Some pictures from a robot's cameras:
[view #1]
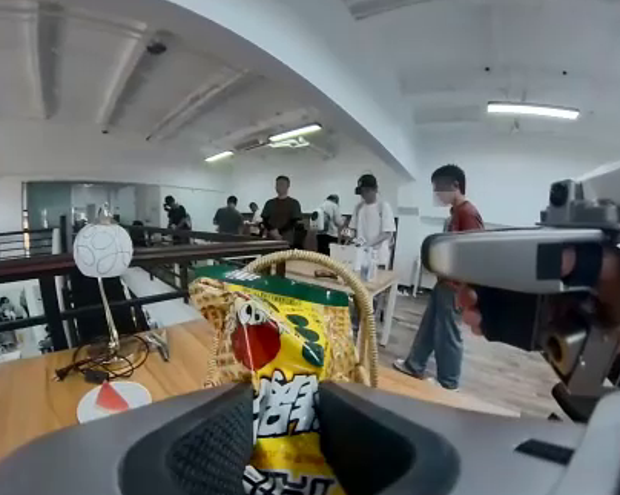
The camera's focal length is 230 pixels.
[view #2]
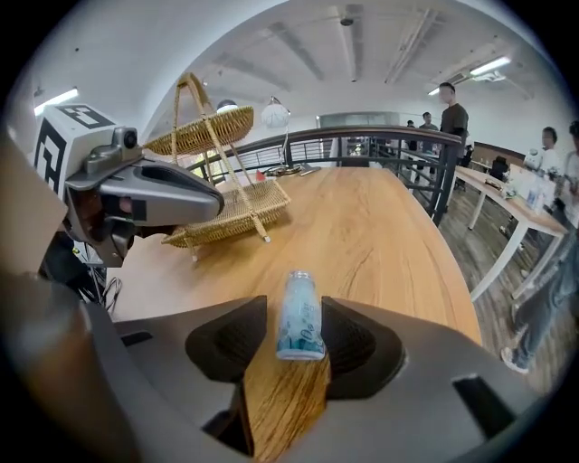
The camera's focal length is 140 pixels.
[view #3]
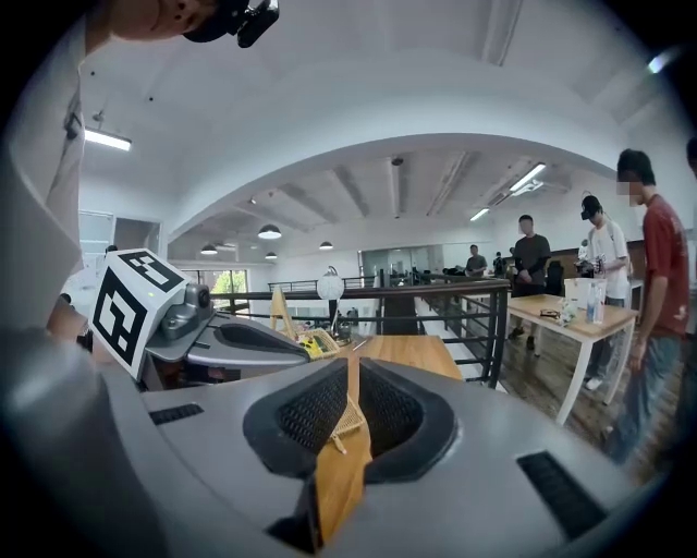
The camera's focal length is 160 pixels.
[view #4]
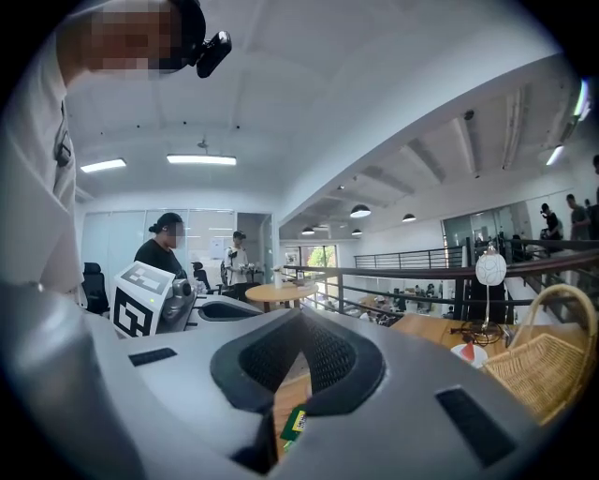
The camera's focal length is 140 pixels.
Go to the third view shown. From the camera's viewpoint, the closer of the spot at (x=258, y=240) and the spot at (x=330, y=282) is the spot at (x=330, y=282).
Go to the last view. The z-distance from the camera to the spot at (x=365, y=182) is 14.3 ft.
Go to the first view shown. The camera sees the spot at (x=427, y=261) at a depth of 0.4 ft.
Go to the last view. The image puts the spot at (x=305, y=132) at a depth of 7.9 ft.
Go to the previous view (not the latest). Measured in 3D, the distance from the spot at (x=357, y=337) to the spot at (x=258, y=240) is 22.9 ft.
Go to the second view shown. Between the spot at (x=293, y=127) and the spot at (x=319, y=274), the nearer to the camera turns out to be the spot at (x=319, y=274).
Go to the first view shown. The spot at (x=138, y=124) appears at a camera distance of 14.9 ft.
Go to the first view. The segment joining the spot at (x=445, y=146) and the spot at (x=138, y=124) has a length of 22.2 ft.
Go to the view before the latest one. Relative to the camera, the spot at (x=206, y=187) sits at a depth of 5.7 ft.
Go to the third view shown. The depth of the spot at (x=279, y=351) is 0.4 ft.
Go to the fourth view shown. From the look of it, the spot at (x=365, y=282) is 27.0 ft from the camera.
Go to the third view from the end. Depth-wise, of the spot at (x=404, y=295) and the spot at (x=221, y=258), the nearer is the spot at (x=404, y=295).
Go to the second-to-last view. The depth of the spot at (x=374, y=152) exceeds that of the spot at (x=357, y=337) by 1.2 ft.
